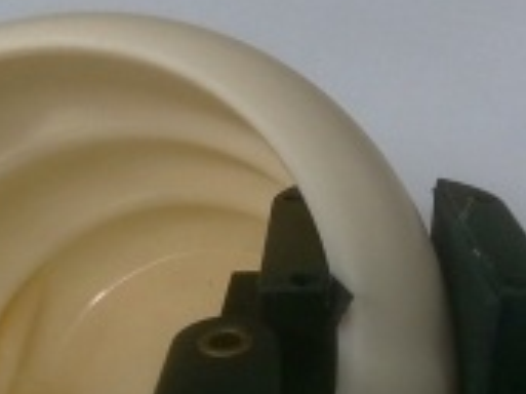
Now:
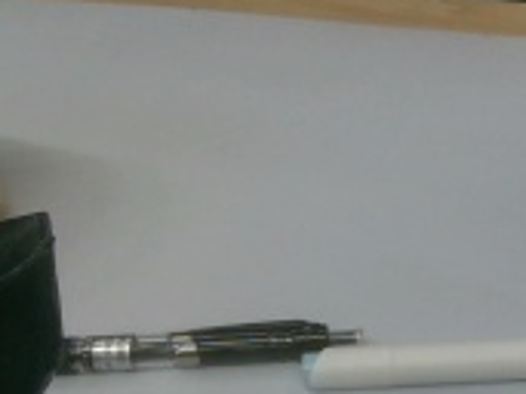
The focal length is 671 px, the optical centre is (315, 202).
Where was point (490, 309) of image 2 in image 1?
out of view
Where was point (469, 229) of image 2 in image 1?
out of view
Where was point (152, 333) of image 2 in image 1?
out of view
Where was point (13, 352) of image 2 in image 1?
on the gripper
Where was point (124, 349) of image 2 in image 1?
out of view
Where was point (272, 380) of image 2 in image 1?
out of view
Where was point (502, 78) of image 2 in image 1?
out of view
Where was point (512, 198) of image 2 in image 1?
out of view
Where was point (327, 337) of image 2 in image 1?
out of view
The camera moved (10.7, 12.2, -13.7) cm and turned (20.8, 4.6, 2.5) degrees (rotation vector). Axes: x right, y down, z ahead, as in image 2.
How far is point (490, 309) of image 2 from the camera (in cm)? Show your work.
Match in image 1: out of view, so can't triangulate
Depth by eye ≈ 23.2 cm
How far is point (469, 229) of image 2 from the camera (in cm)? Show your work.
Match in image 1: out of view, so can't triangulate
Depth by eye ≈ 26.5 cm
